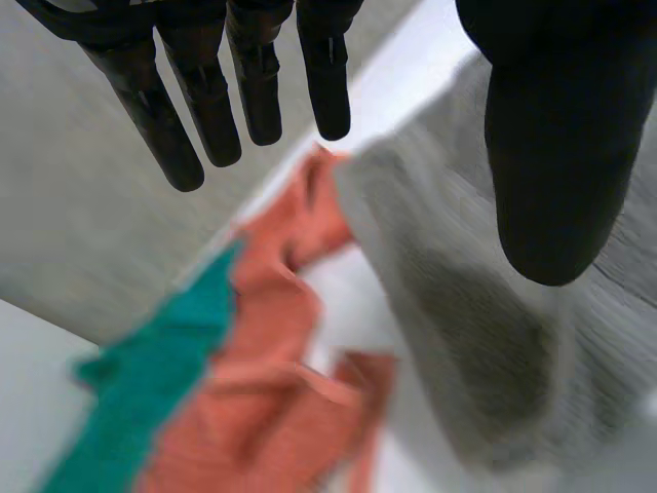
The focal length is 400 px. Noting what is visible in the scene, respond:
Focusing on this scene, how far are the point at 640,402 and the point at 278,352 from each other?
8.50 inches

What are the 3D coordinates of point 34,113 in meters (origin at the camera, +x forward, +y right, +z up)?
(0.515, -0.380, 0.176)

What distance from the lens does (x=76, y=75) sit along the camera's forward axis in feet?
1.706

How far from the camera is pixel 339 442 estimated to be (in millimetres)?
220

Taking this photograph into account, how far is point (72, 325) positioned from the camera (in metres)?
0.609

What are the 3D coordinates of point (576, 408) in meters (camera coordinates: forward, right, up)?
(0.163, 0.101, -0.065)

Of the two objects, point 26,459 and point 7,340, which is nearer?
point 26,459

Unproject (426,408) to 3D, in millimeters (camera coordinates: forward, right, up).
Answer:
(213, 51, -84)

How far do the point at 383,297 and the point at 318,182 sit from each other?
19.8cm

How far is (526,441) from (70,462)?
0.389 metres

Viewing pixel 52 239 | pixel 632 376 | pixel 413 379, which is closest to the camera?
pixel 632 376

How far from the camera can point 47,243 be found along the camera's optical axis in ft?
1.853

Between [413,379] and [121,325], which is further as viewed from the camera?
[121,325]

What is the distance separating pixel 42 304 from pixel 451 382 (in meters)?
0.614

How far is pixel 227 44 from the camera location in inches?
22.60

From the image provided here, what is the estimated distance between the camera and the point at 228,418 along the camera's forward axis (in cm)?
26.0

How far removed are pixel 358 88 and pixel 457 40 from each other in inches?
7.33

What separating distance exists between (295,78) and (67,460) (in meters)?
0.565

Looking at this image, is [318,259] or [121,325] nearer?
[318,259]

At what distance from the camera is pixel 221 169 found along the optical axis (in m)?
0.628

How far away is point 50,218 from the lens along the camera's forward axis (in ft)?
1.826

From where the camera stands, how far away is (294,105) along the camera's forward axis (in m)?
0.643

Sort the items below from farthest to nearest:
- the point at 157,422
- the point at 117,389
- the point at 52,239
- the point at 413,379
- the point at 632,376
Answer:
the point at 52,239, the point at 117,389, the point at 157,422, the point at 413,379, the point at 632,376
